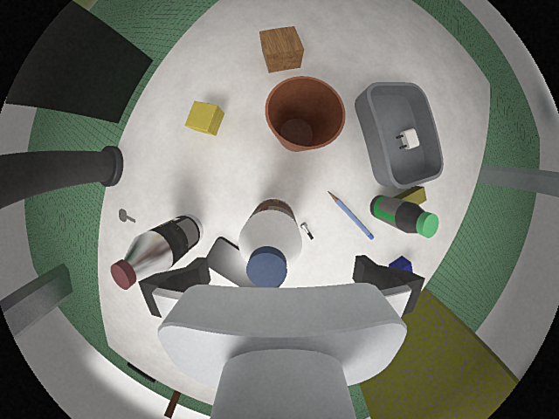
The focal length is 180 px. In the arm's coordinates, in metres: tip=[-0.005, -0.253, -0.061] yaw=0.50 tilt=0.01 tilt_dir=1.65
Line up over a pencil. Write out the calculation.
Pencil: at (352, 216)
Going straight down, the gripper lands at: (281, 266)
Gap right in the image ≈ 0.120 m
Gap up in the image ≈ -0.003 m
Image right, in the arm's axes = (cos(yaw), sin(yaw)) = (cos(0.50), sin(0.50)) = (0.878, 0.479)
Image up, in the arm's axes = (-sin(yaw), cos(yaw)) = (-0.479, 0.878)
Move = gap right · image right + gap up · image up = 0.120 · (0.878, 0.479) + (-0.003) · (-0.479, 0.878) = (0.107, 0.055) m
Goal = tip + move = (-0.005, -0.253) + (0.107, 0.055) = (0.102, -0.198) m
Distance to move = √(0.107² + 0.055²) = 0.120 m
Lined up already (within 0.02 m)? 0.120 ≥ 0.02, so no
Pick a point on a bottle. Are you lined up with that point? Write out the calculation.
Bottle: at (270, 234)
Going straight down, the gripper lands at: (281, 266)
Gap right in the image ≈ -0.009 m
Gap up in the image ≈ 0.015 m
Image right, in the arm's axes = (cos(yaw), sin(yaw)) = (cos(0.50), sin(0.50)) = (0.878, 0.479)
Image up, in the arm's axes = (-sin(yaw), cos(yaw)) = (-0.479, 0.878)
Move = gap right · image right + gap up · image up = -0.009 · (0.878, 0.479) + 0.015 · (-0.479, 0.878) = (-0.015, 0.009) m
Goal = tip + move = (-0.005, -0.253) + (-0.015, 0.009) = (-0.020, -0.244) m
Distance to move = √((-0.015)² + 0.009²) = 0.017 m
Lined up (within 0.02 m)? 0.017 < 0.02, so yes
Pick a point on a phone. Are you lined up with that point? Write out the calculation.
Phone: at (230, 263)
Going straight down, the gripper lands at: (281, 266)
Gap right in the image ≈ -0.089 m
Gap up in the image ≈ -0.085 m
Image right, in the arm's axes = (cos(yaw), sin(yaw)) = (cos(0.50), sin(0.50)) = (0.878, 0.479)
Image up, in the arm's axes = (-sin(yaw), cos(yaw)) = (-0.479, 0.878)
Move = gap right · image right + gap up · image up = -0.089 · (0.878, 0.479) + (-0.085) · (-0.479, 0.878) = (-0.037, -0.117) m
Goal = tip + move = (-0.005, -0.253) + (-0.037, -0.117) = (-0.042, -0.370) m
Distance to move = √((-0.037)² + (-0.117)²) = 0.123 m
Lined up (within 0.02 m)? 0.123 ≥ 0.02, so no
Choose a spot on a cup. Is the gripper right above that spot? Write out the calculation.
Cup: at (305, 113)
Going straight down, the gripper lands at: (281, 266)
Gap right in the image ≈ 0.038 m
Gap up in the image ≈ 0.155 m
Image right, in the arm's axes = (cos(yaw), sin(yaw)) = (cos(0.50), sin(0.50)) = (0.878, 0.479)
Image up, in the arm's axes = (-sin(yaw), cos(yaw)) = (-0.479, 0.878)
Move = gap right · image right + gap up · image up = 0.038 · (0.878, 0.479) + 0.155 · (-0.479, 0.878) = (-0.041, 0.154) m
Goal = tip + move = (-0.005, -0.253) + (-0.041, 0.154) = (-0.046, -0.099) m
Distance to move = √((-0.041)² + 0.154²) = 0.159 m
Lined up (within 0.02 m)? 0.159 ≥ 0.02, so no
